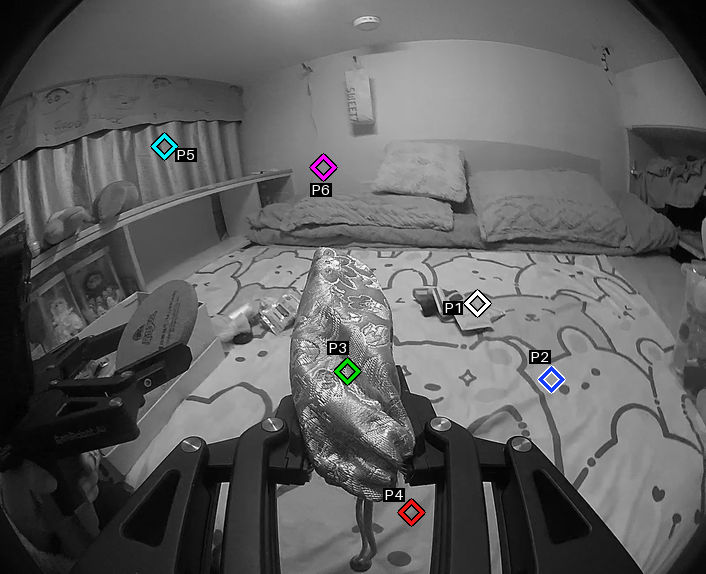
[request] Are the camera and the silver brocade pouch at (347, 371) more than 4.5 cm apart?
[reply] Yes.
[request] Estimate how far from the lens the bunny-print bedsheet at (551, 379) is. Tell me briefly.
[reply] Around 32.8 cm.
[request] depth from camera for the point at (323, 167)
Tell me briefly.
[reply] Estimated at 133.2 cm.
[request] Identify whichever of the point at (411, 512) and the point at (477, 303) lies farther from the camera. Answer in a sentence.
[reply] I'd go with the point at (477, 303).
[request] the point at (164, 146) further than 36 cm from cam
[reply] Yes.
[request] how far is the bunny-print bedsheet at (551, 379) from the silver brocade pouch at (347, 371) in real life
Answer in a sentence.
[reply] I'd say 39.9 cm.
